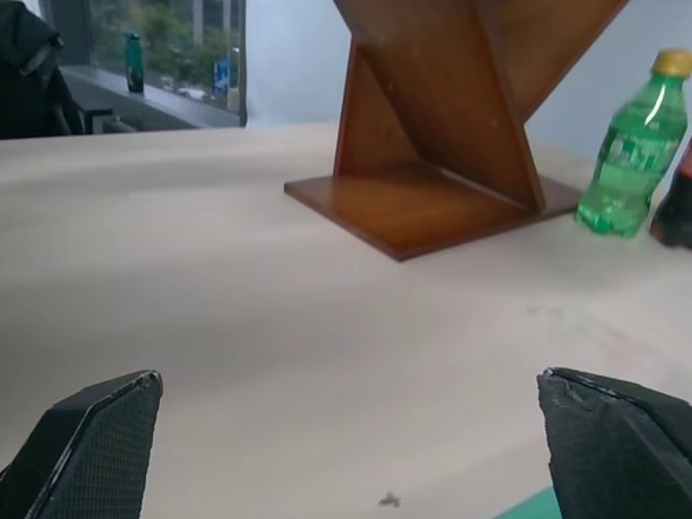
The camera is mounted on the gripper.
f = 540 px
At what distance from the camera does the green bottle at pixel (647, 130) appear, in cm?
46.1cm

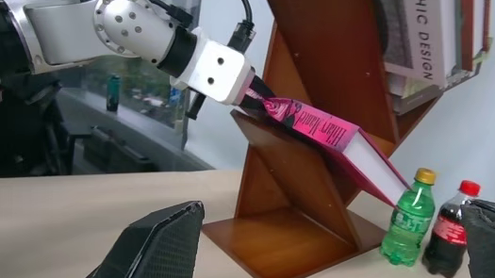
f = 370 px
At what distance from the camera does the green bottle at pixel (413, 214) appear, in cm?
56.2cm

